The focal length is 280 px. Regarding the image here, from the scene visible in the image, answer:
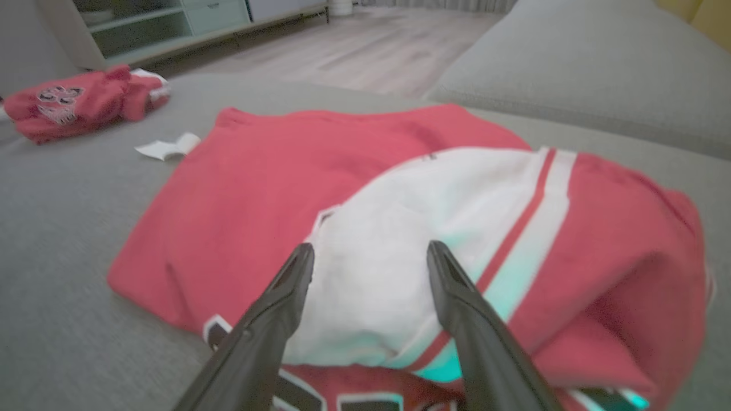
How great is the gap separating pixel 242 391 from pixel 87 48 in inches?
82.14

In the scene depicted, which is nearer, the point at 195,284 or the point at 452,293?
the point at 452,293

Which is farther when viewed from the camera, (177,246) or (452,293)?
(177,246)

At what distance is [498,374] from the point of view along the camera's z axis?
0.062m

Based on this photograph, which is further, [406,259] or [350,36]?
[350,36]

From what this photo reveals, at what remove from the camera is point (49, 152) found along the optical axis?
0.284 m

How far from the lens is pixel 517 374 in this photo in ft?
0.197

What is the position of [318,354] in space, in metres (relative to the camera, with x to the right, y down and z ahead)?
(-0.017, 0.045, 0.100)

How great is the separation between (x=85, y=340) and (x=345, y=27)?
9.527 feet

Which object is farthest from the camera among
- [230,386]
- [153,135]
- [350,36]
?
[350,36]

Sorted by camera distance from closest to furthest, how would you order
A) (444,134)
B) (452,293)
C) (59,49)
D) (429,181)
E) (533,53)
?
(452,293), (429,181), (444,134), (533,53), (59,49)

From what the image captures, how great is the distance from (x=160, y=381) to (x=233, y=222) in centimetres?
8.2

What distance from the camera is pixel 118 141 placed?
28.2cm

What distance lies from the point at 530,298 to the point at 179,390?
0.142m

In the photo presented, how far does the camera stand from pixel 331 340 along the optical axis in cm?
9.5

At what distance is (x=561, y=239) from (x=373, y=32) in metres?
2.673

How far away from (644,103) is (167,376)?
57.7 centimetres

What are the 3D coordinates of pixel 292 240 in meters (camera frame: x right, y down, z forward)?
(-0.039, 0.006, 0.150)

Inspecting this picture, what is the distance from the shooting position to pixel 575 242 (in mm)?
90

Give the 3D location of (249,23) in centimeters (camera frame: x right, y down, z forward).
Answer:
(-81.9, -145.1, 194.5)

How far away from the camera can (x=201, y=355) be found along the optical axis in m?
0.126

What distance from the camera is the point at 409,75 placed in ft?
4.905

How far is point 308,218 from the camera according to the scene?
16.0 centimetres
